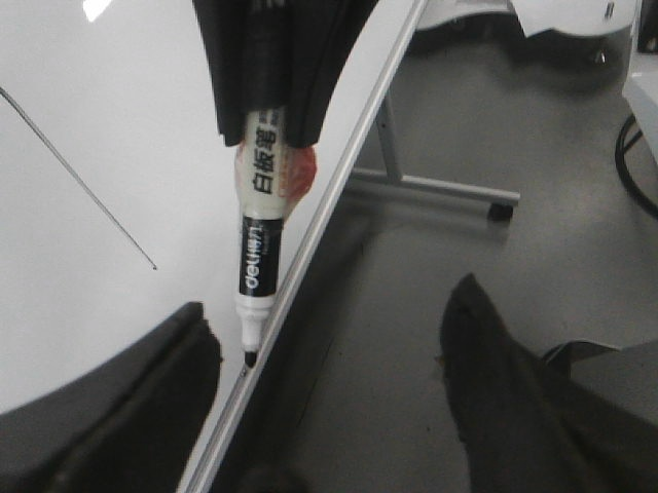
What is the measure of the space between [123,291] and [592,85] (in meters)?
1.403

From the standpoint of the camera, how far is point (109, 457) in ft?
0.228

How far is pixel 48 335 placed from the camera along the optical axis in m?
0.328

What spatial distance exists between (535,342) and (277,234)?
101.5 cm

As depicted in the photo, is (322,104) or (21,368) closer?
(322,104)

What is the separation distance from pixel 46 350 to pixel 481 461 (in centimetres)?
31.5

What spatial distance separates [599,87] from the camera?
4.504 ft

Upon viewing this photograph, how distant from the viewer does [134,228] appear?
36.5cm

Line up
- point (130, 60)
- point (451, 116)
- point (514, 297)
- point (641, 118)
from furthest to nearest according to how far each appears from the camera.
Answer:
point (451, 116) > point (514, 297) > point (641, 118) > point (130, 60)

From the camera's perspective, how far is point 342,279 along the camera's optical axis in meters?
1.218

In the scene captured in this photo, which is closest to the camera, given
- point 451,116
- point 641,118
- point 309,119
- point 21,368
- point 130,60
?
point 309,119

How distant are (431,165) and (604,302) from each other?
0.527 metres

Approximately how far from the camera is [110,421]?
7.1cm

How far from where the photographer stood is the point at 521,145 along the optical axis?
132.5 centimetres

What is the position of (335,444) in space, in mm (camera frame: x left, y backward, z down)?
(-12, -1016, 442)

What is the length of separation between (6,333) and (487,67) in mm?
1471

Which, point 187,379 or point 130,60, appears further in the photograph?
point 130,60

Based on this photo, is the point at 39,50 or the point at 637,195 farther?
the point at 637,195

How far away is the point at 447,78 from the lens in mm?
1524

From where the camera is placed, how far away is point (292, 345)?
1152 millimetres

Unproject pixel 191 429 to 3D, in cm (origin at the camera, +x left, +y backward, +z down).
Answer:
(2.7, -10.0, 4.1)

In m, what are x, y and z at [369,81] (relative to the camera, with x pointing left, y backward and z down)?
(-0.041, -0.526, -0.148)

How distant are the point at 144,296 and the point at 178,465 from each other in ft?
0.952
